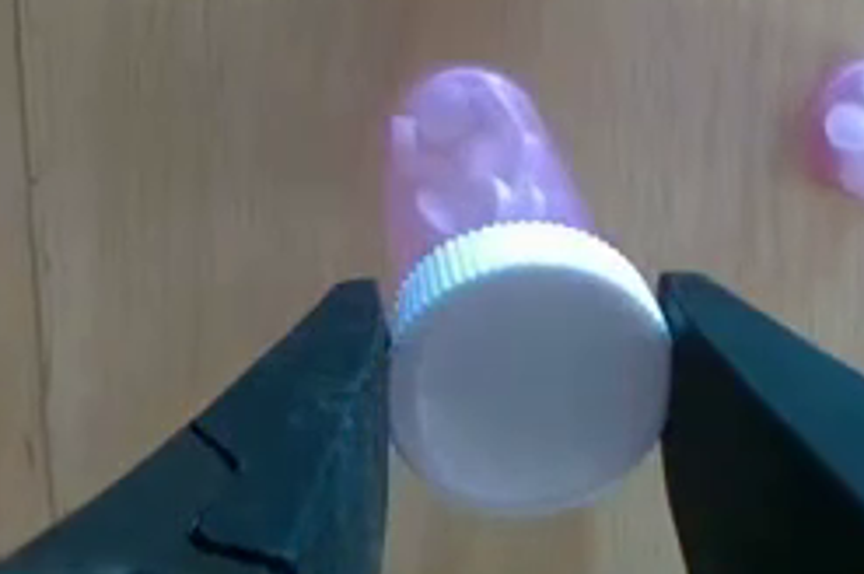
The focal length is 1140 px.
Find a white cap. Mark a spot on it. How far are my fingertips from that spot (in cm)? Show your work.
Where the fingertips would meet: at (535, 328), depth ≈ 10.9 cm
White cap: at (526, 316), depth ≈ 9.6 cm
Forward = object depth - fingertip depth = 9.6 - 10.9 = -1.3 cm
Right of the fingertips ≈ -0.2 cm
Down from the fingertips ≈ -0.3 cm
Distance = √(forward² + right² + down²) = √((-1.3)² + (-0.2)² + (-0.3)²) = 1.3 cm
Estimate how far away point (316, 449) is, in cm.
7.1
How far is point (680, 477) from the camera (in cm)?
9.4
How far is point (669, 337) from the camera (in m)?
0.10
